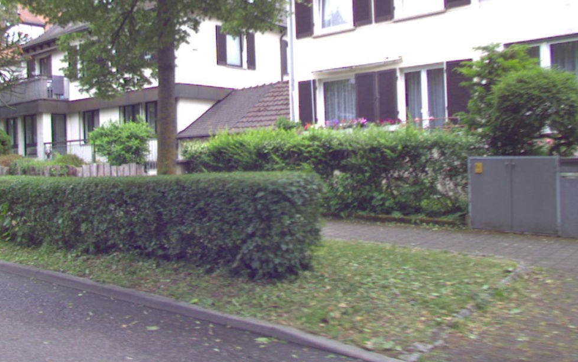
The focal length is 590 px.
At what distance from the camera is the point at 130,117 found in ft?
78.8

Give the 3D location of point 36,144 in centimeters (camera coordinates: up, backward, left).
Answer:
(153, -2479, 1099)

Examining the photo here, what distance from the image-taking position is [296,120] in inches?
709

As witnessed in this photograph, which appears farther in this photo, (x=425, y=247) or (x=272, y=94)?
(x=272, y=94)

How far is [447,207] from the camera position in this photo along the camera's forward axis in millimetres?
12460

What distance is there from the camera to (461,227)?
9738 mm

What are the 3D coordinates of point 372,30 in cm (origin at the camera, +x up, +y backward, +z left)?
(405, -1641, -226)

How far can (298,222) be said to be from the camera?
19.1 ft

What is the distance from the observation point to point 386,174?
10860 mm

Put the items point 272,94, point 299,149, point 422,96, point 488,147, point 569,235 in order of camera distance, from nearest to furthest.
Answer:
1. point 569,235
2. point 488,147
3. point 299,149
4. point 422,96
5. point 272,94

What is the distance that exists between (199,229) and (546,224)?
5.09 metres

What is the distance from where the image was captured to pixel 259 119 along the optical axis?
64.9ft

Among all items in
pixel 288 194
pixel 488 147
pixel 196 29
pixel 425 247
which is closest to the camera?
pixel 288 194

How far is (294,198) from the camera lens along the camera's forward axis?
5720mm

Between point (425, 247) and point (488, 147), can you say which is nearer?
point (425, 247)

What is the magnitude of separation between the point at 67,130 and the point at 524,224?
84.0ft

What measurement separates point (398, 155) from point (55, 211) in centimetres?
572

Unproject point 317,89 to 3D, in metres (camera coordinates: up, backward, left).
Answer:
(2.64, -17.57, -0.81)

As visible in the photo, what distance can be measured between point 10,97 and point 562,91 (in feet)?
72.1

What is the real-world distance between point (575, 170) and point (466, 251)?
2.11 m

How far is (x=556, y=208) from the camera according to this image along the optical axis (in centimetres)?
890

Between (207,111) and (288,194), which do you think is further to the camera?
(207,111)

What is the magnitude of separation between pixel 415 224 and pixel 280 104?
35.1ft
